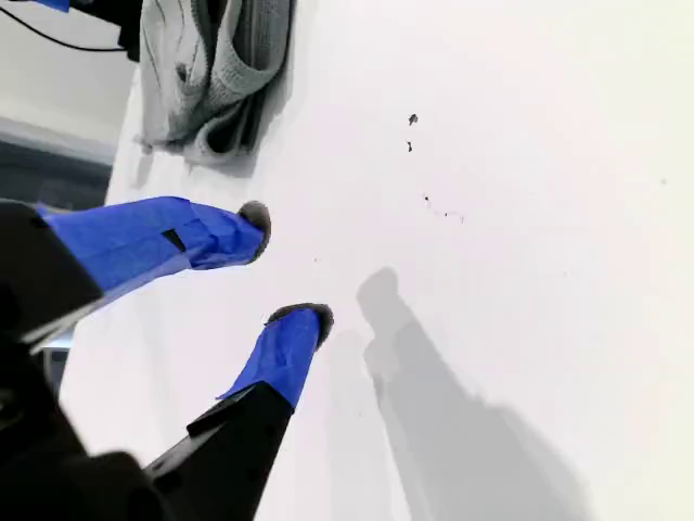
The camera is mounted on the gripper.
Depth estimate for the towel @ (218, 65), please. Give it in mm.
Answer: It's roughly 214 mm from the lens.
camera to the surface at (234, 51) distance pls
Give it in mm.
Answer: Looks like 208 mm.
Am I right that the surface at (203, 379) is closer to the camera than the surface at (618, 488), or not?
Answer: No
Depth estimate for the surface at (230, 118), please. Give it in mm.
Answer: About 240 mm.
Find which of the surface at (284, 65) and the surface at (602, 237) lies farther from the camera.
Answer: The surface at (284, 65) lies farther out.
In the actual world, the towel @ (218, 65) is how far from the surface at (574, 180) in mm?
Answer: About 168 mm.
